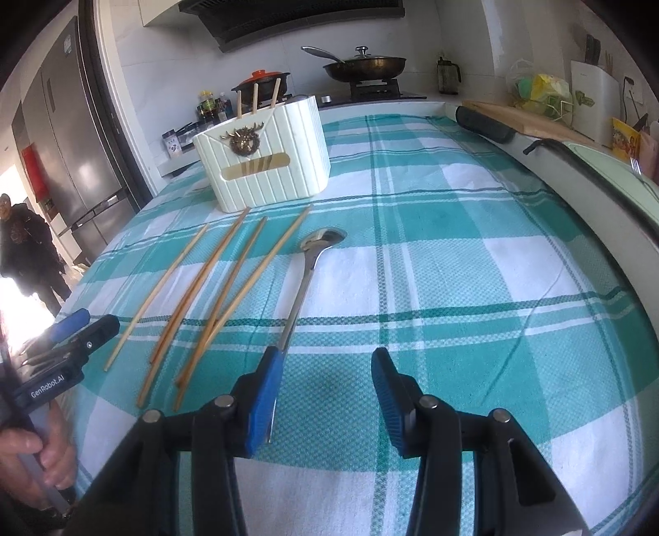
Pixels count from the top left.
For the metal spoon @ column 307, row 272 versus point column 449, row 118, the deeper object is point column 449, row 118.
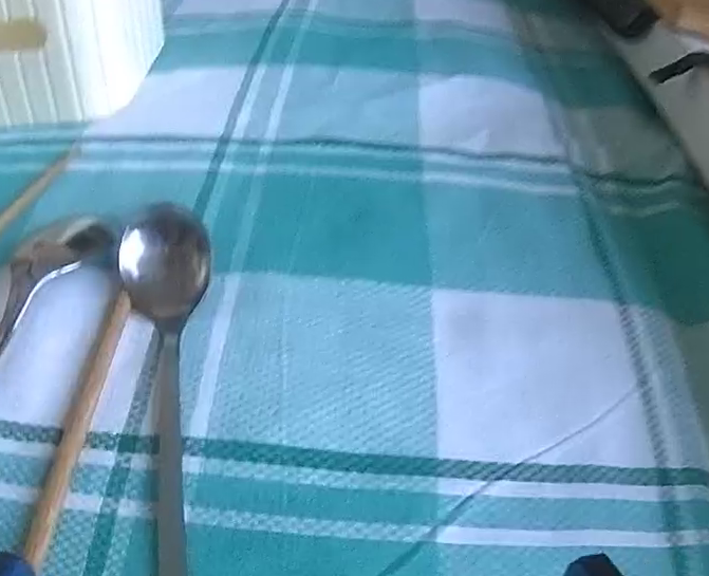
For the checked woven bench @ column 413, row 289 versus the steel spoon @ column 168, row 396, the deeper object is the checked woven bench.
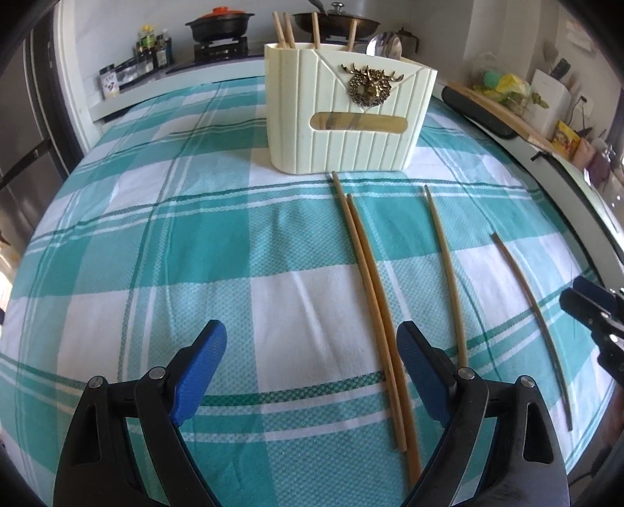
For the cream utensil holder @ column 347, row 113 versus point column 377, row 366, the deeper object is the cream utensil holder @ column 347, row 113.
